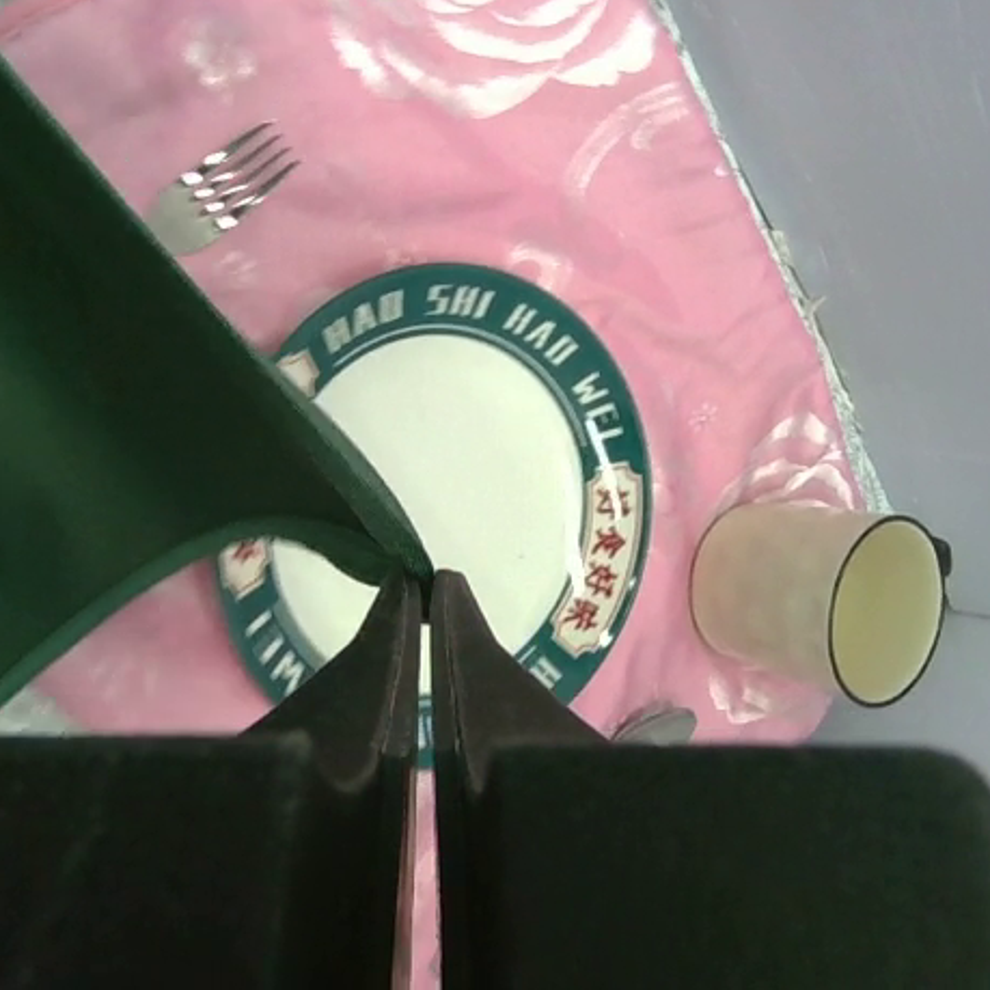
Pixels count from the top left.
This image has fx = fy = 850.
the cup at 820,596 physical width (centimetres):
8.1
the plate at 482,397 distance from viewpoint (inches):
13.9
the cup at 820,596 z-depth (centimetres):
37.0
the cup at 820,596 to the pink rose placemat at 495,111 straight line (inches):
9.8
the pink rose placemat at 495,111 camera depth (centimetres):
34.3
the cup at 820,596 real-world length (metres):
0.118
